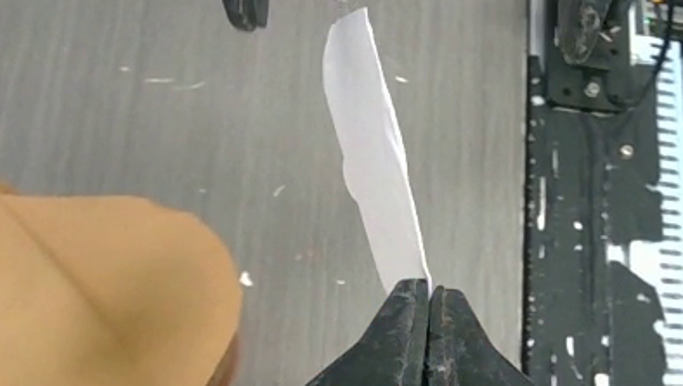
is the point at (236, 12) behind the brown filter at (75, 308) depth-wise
no

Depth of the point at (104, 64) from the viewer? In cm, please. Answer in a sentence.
From the viewpoint of this photo, the point at (104, 64) is 54 cm away.

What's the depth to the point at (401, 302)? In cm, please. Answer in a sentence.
In this image, the depth of the point at (401, 302) is roughly 13 cm.

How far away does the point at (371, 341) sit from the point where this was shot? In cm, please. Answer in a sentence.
From the viewpoint of this photo, the point at (371, 341) is 11 cm away.

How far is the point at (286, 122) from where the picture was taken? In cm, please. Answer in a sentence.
The distance from the camera to the point at (286, 122) is 54 cm.

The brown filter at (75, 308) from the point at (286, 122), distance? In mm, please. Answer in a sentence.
In the real scene, the brown filter at (75, 308) and the point at (286, 122) are separated by 237 mm, point to point.

